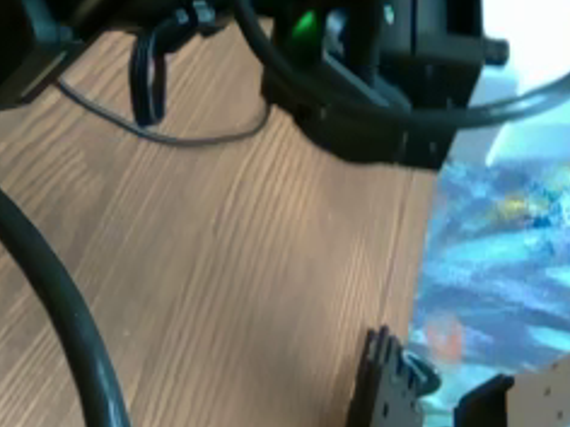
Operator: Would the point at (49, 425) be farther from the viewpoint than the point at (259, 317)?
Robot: No
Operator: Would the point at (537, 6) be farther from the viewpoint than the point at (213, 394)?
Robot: No
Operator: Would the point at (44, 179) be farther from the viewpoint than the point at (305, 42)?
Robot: Yes
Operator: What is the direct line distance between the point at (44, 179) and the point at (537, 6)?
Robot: About 29.9 cm apart.
